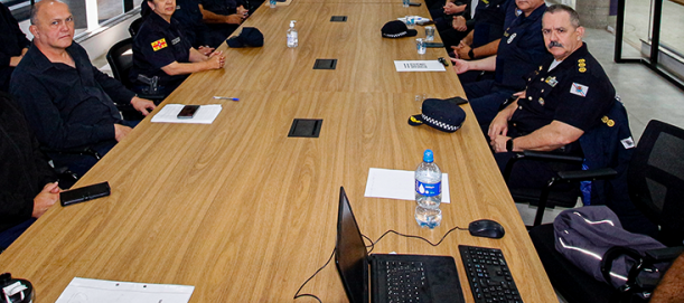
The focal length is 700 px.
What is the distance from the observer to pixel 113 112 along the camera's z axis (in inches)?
150

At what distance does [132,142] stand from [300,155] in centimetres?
78

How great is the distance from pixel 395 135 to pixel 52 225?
147cm

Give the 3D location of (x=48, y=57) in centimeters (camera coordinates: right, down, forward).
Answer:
(-150, -48, 354)

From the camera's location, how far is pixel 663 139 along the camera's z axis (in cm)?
266

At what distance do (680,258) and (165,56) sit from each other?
335cm

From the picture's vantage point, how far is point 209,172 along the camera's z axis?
2.70 meters

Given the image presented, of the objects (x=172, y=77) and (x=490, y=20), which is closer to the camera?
(x=172, y=77)

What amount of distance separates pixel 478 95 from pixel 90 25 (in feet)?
17.0

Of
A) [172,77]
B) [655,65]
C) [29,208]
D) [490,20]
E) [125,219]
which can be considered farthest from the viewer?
[655,65]

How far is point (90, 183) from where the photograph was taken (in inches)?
104

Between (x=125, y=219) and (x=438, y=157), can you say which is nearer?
(x=125, y=219)

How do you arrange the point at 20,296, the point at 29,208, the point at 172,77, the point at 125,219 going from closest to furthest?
the point at 20,296 → the point at 125,219 → the point at 29,208 → the point at 172,77

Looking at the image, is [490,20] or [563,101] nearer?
[563,101]

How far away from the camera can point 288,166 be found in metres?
2.76

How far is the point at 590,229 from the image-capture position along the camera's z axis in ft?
8.39

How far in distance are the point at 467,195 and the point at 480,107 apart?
1.93 meters

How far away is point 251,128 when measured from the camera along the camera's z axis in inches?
127

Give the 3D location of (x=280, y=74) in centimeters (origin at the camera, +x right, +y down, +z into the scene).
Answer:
(-38, -47, 427)

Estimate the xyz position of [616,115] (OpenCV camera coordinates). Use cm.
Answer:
(123, -16, 319)

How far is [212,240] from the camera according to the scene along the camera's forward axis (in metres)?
2.16

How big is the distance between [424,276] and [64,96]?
94.0 inches

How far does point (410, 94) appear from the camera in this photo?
378cm
